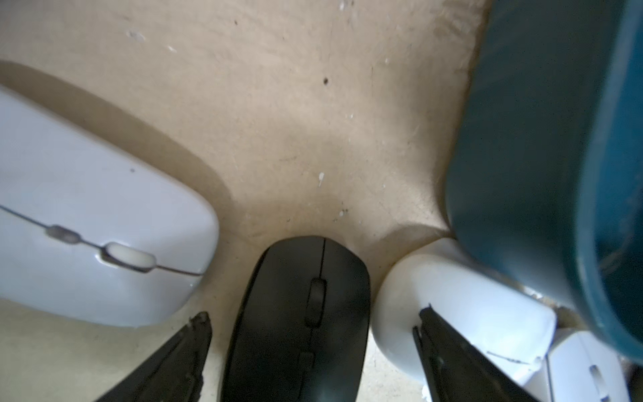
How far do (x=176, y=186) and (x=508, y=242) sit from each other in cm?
12.4

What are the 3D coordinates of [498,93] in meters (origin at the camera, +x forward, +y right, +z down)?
(0.091, 0.073, -0.039)

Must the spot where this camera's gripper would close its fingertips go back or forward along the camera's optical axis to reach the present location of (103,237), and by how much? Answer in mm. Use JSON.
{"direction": "back", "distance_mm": 20}

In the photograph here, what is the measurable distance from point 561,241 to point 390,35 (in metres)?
0.105

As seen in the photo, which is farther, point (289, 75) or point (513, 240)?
point (289, 75)

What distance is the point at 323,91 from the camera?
108 mm

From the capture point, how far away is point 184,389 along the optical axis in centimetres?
8.0

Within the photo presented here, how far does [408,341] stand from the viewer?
0.102 meters

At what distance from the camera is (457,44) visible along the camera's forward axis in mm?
118

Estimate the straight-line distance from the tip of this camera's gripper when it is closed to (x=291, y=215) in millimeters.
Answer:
46

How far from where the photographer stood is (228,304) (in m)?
0.107

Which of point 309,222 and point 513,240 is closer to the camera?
point 513,240

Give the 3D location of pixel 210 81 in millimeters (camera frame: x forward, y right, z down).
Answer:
(99, -48, -47)

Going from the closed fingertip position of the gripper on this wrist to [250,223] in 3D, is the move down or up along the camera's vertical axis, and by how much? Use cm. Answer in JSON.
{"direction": "up", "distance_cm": 3.9}

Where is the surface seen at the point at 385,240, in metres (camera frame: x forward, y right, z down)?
(0.119, 0.035, 0.021)

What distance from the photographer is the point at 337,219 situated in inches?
4.47

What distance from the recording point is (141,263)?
8.0 centimetres

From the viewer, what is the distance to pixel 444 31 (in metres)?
0.116

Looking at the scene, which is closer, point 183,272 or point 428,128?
point 183,272

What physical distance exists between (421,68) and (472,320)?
116 millimetres

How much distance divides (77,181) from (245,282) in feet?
0.232

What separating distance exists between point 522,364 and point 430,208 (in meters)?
0.077

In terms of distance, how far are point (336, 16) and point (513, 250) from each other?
0.389 feet

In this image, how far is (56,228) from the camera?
0.071m

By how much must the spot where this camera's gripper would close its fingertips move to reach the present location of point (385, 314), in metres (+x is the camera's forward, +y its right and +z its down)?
(0.011, 0.031, 0.002)
